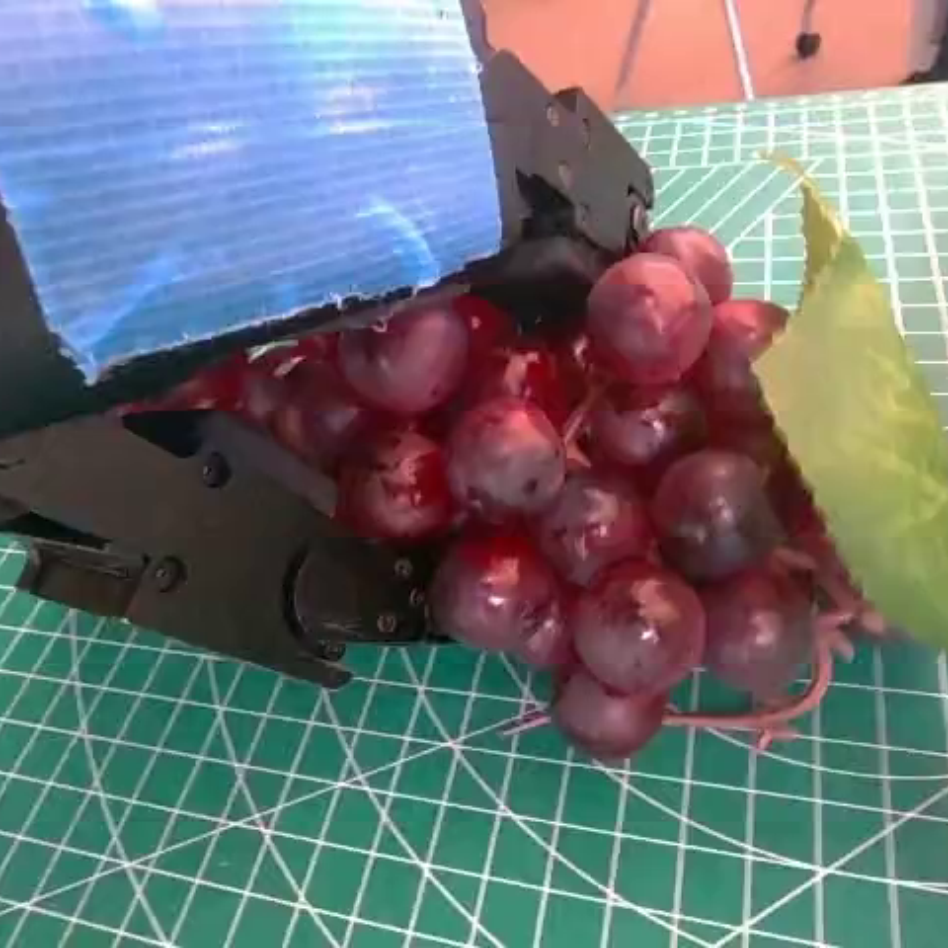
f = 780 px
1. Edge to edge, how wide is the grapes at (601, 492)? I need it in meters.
0.015 m.
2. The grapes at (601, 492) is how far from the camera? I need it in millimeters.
109 mm.
